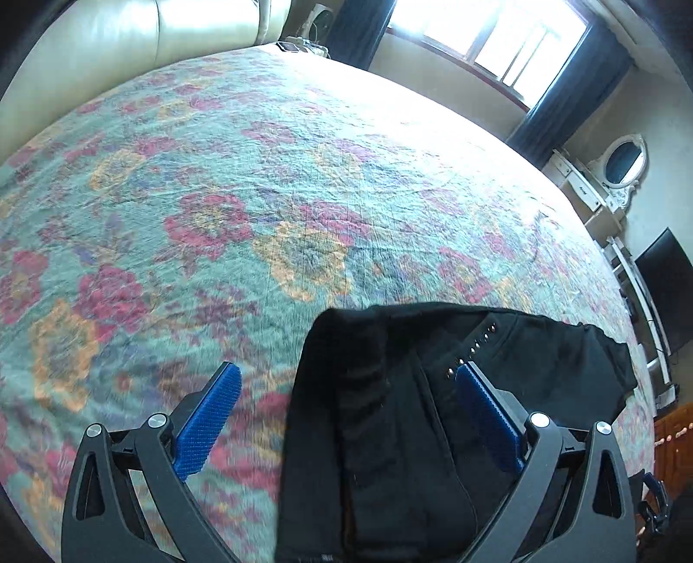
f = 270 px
1. What's the z-distance of pixel (x=262, y=223) from the camera? A rough figure will do. Use a full sentence.
The picture puts pixel (x=262, y=223) at a depth of 207 millimeters.
2. What's the camera's distance to pixel (x=296, y=323)? A rough figure will do. Use a full sentence.
The distance from the camera to pixel (x=296, y=323) is 170 millimeters.
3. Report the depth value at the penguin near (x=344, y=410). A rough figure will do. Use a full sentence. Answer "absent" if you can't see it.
absent
4. Point to the pants, then give the depth in mm. Answer "absent" if you can't see it.
(x=390, y=433), 140 millimeters
